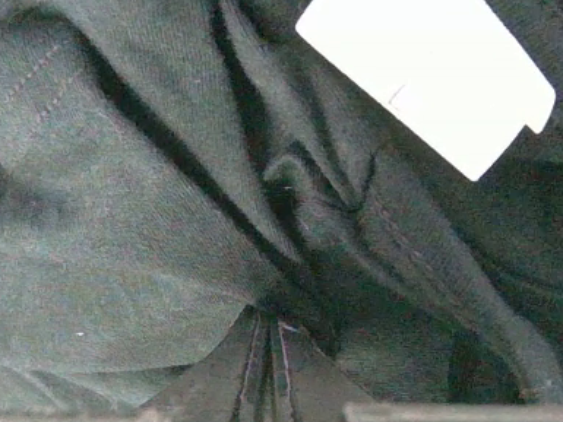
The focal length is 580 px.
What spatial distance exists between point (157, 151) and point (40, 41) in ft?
0.090

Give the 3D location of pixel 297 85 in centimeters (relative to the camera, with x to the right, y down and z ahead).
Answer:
(0.3, -2.0, 9.5)

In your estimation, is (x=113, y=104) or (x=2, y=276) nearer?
(x=113, y=104)

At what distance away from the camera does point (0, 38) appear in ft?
0.346

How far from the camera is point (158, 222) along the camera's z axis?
0.379 ft

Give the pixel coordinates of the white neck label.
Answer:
(427,37)

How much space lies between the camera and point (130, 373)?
0.583 feet

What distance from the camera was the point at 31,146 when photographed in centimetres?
11.3

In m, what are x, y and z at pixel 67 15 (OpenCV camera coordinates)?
(-0.036, -0.033, 0.099)

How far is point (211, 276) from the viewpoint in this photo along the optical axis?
4.74 inches

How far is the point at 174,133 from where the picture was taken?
0.105 m

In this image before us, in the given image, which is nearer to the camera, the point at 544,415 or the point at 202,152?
the point at 544,415

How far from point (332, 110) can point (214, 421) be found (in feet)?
0.173

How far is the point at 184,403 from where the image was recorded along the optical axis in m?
0.081

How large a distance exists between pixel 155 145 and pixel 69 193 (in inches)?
1.01

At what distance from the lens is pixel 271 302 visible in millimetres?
125

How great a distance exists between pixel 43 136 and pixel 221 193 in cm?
3.5

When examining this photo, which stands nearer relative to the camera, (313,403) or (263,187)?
(313,403)
